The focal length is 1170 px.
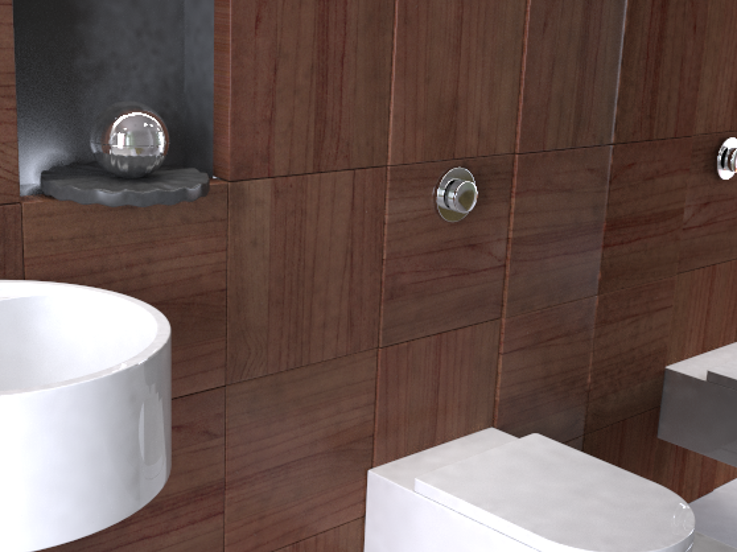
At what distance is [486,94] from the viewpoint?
206 centimetres

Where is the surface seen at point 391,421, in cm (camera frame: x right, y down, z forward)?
(4, 26, 209)

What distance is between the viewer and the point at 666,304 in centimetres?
230

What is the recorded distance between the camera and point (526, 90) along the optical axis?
2.12 meters

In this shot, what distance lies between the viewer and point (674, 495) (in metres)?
1.95

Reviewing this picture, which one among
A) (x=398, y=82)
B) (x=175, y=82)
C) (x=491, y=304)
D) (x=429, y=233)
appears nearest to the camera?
(x=175, y=82)

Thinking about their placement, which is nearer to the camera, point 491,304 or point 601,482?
point 601,482

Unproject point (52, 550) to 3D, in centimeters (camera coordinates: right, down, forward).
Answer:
(-44, 39, 168)

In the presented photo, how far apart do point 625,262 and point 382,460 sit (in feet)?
2.19

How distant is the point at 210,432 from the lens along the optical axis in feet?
5.99

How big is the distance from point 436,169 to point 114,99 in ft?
1.87

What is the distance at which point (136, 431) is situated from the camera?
1242 mm

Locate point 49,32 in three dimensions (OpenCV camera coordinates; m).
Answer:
(-0.43, -0.33, 1.64)

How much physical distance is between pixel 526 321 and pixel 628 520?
0.53m

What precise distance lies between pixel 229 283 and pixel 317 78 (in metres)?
0.34

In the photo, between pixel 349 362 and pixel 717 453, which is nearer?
pixel 349 362

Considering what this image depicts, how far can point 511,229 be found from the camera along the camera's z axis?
2185 millimetres

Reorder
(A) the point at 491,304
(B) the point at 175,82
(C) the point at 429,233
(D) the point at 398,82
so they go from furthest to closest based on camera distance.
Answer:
(A) the point at 491,304, (C) the point at 429,233, (D) the point at 398,82, (B) the point at 175,82

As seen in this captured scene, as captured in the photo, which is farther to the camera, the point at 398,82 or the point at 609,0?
the point at 609,0

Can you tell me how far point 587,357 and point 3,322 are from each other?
1.34 meters

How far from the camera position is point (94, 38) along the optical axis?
168 centimetres

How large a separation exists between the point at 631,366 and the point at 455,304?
48 centimetres

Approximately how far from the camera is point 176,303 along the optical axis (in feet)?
5.67
